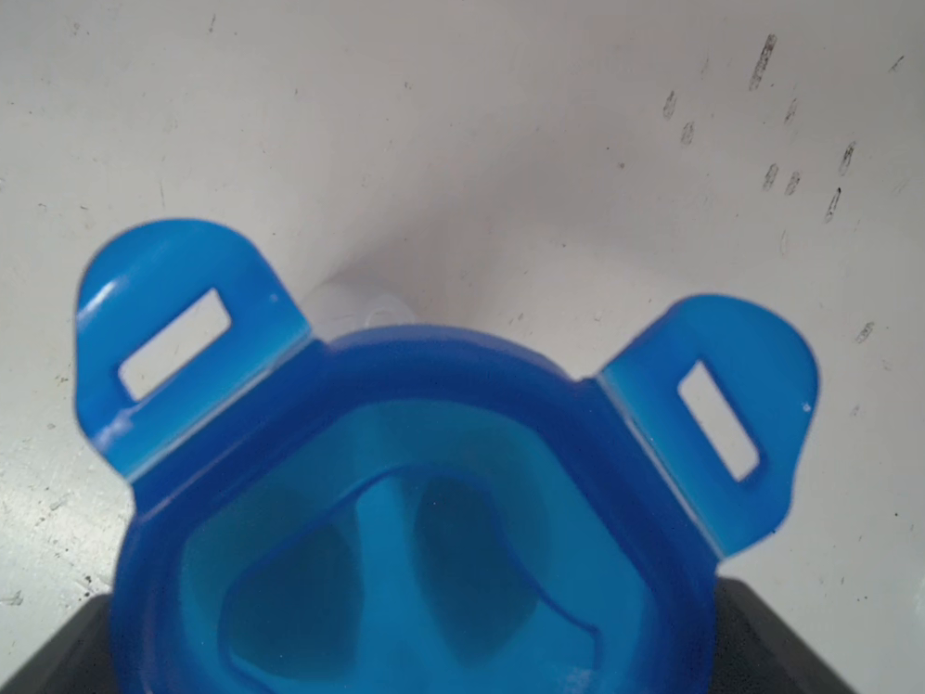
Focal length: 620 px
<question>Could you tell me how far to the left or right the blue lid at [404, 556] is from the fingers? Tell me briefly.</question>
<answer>It's 0.1 inches right.</answer>
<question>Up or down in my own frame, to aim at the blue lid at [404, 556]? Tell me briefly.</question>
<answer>Up, toward the blue lid at [404, 556].</answer>
